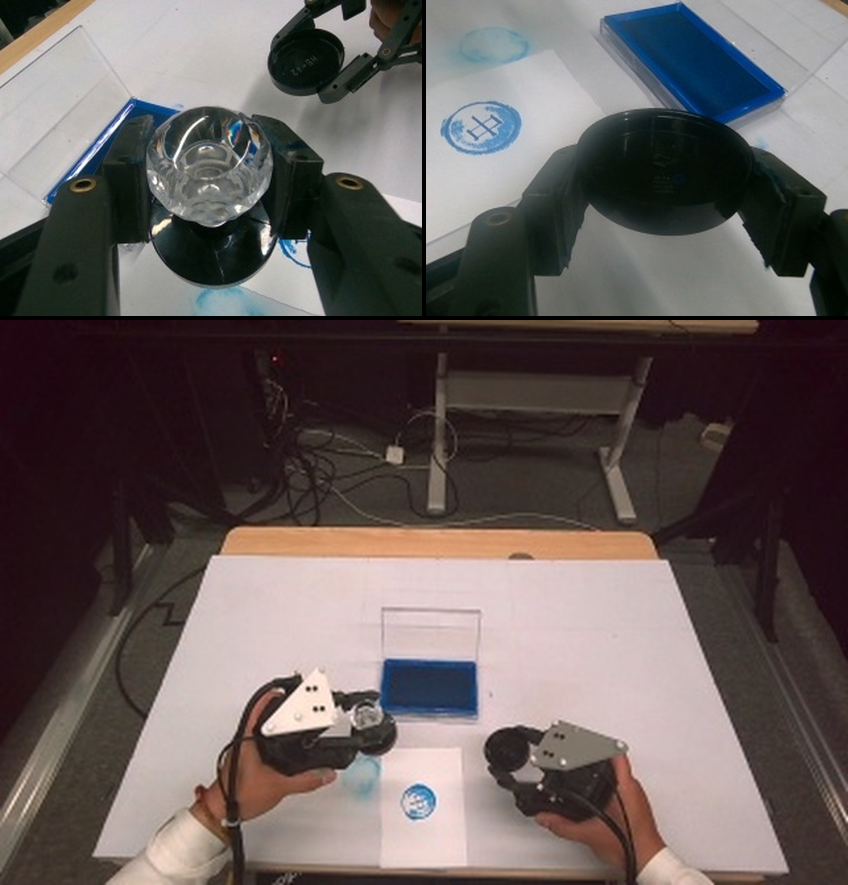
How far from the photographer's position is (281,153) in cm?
8.6

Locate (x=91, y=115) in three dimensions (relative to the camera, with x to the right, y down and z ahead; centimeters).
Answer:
(-13.3, -4.8, 30.7)

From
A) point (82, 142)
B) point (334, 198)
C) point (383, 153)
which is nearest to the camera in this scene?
point (334, 198)

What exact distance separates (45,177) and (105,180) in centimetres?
22.2

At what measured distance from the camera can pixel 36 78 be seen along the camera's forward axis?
8.62 inches

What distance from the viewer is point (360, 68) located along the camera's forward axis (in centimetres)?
20.1

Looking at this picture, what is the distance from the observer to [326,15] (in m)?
0.398

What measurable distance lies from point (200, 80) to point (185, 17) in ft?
0.516

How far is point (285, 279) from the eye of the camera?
195 millimetres

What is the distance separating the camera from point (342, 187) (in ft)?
0.254

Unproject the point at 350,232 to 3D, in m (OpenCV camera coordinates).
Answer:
(0.030, 0.016, 0.064)

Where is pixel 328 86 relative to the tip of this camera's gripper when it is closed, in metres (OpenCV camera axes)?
(0.087, -0.047, 0.103)

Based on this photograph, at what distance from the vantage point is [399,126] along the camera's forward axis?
0.271 meters

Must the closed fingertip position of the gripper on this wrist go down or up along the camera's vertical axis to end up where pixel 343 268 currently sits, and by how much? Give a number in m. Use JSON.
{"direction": "down", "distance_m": 0.029}

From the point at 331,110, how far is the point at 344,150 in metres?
0.051

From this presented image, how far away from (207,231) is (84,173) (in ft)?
0.585

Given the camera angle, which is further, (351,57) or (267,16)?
(267,16)

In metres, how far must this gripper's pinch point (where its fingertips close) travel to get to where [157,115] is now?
0.182

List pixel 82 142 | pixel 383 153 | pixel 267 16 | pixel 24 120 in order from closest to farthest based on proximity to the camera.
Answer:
pixel 24 120 → pixel 383 153 → pixel 82 142 → pixel 267 16

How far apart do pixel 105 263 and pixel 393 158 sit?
0.262 metres

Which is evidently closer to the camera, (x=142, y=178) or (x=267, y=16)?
(x=142, y=178)

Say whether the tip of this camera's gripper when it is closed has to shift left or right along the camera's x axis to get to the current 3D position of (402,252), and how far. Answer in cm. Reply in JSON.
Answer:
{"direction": "right", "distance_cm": 4.1}

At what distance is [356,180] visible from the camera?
0.081 metres

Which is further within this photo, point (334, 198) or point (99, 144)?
point (99, 144)

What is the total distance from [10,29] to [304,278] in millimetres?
2122

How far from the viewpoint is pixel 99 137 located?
26.2 cm

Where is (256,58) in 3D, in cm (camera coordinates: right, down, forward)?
(5.4, -12.0, 35.0)
